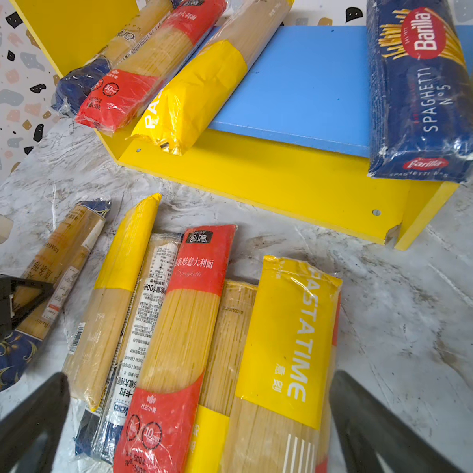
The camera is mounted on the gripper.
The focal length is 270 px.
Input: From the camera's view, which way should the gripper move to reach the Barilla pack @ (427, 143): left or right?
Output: right
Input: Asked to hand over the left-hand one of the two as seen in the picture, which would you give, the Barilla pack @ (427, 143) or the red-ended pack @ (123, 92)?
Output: the red-ended pack
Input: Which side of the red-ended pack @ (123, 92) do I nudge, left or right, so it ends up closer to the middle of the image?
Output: left
